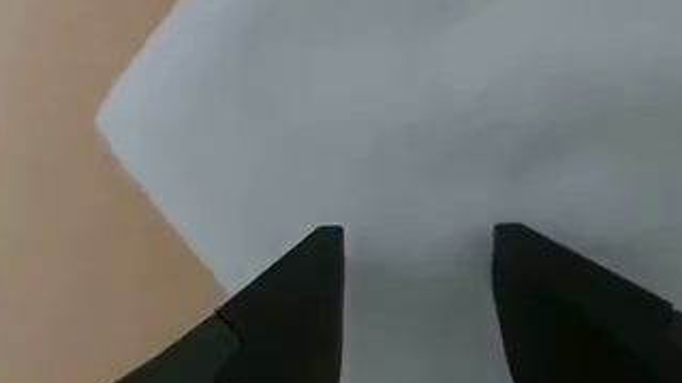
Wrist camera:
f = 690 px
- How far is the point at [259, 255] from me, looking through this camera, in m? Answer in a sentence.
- From the lens, the point at [259, 255] is about 0.129 metres away.
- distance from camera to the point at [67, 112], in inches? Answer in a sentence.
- Along the camera's viewing axis, the point at [67, 112] is 5.7 inches out.
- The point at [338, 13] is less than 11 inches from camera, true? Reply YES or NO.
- YES
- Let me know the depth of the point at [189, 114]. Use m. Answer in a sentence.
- The distance from the camera to the point at [189, 114] is 0.134 metres.
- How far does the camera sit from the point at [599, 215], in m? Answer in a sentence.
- In this image, the depth of the point at [599, 215] is roughly 0.109 metres.
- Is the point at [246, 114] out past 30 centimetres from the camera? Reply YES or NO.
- NO
